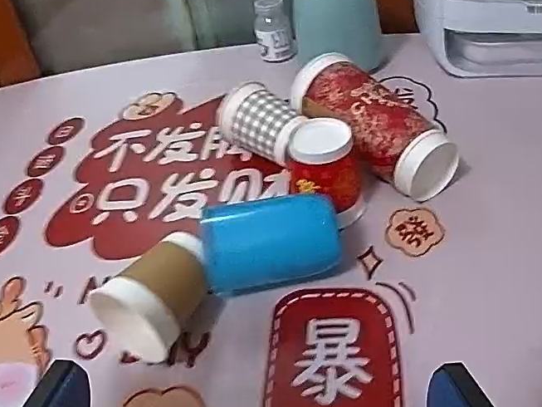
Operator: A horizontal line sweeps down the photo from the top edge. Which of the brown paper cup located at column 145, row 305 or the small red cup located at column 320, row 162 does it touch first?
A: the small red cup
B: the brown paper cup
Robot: A
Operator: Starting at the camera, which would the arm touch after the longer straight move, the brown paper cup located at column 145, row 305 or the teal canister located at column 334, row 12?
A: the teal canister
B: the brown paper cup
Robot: A
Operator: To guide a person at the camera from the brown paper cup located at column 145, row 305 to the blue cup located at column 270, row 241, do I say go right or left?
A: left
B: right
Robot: B
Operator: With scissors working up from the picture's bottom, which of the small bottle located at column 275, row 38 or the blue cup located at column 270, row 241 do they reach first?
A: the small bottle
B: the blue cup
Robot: B
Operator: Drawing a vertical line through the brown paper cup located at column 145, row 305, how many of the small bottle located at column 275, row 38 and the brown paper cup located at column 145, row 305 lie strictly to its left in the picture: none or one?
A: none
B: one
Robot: A
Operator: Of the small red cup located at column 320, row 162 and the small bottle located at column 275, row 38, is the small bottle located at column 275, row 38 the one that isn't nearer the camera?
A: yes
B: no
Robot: A
